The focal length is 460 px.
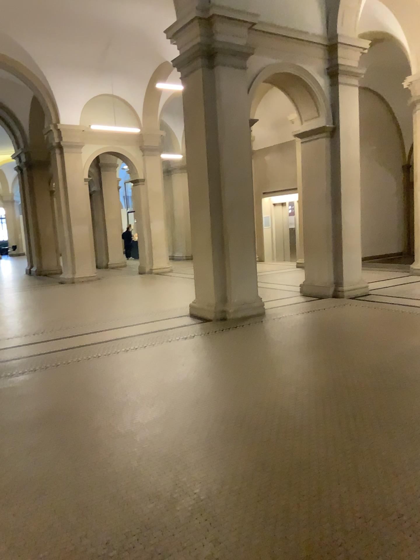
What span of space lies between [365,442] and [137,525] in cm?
162

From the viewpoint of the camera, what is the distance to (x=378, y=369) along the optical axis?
4.43 m

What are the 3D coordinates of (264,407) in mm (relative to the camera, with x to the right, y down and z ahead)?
(457, 1093, 3814)

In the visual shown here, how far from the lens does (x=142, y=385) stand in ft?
14.8

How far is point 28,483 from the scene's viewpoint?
288 centimetres

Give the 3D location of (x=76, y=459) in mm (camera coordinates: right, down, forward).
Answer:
(-898, 1258, 3148)

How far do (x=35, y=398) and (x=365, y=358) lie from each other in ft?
10.7

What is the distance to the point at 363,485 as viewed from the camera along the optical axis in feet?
8.70

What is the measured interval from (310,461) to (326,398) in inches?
40.5

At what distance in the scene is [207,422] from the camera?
3594 mm

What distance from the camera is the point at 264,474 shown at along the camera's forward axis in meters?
2.82

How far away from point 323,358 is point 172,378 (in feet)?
5.19

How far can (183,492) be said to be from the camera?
2691 mm

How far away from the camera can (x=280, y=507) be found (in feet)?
8.20

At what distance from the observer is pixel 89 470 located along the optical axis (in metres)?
2.99

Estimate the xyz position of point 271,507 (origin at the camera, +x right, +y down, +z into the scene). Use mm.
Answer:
(335, 1260, 2504)
